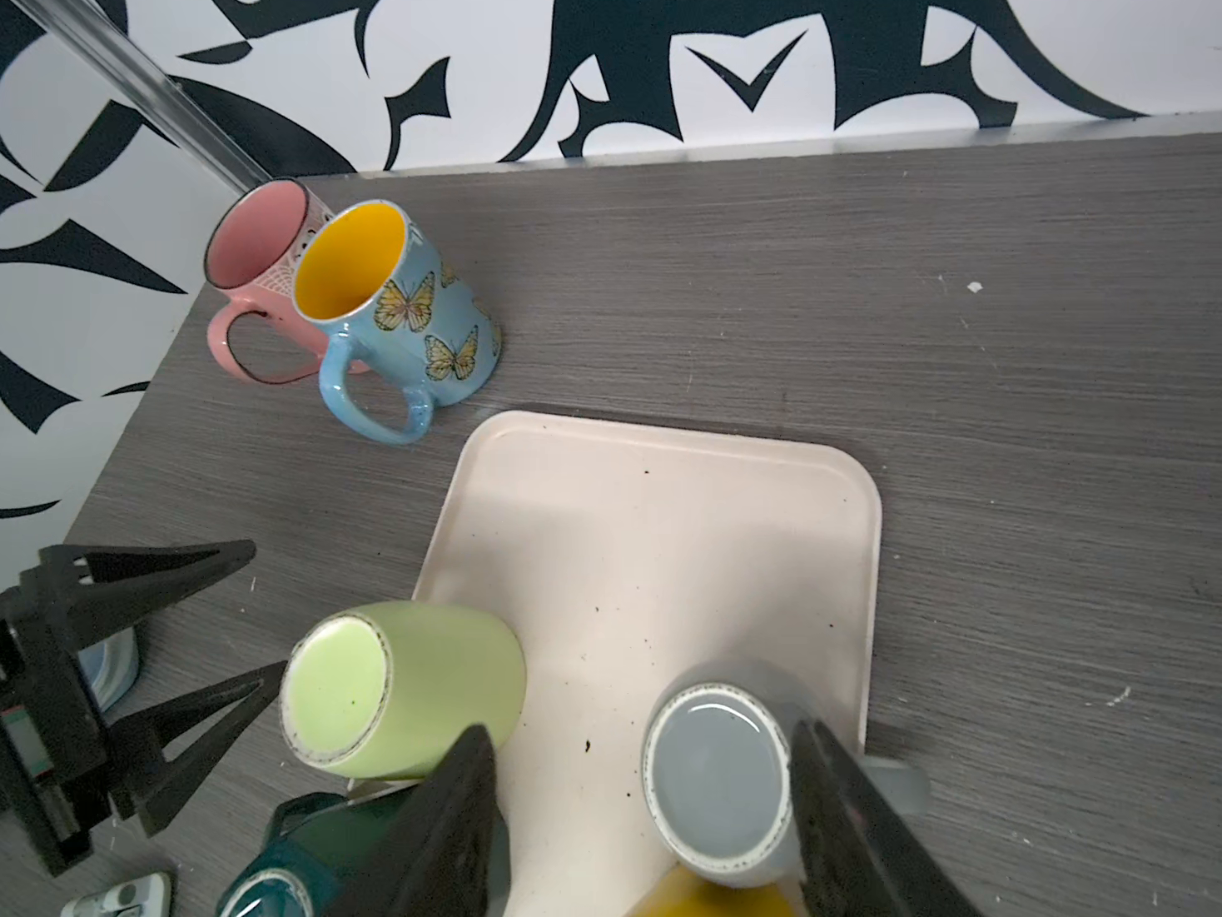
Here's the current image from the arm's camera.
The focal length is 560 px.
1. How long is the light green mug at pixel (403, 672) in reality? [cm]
11.8 cm
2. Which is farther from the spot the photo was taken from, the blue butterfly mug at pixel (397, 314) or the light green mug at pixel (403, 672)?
the blue butterfly mug
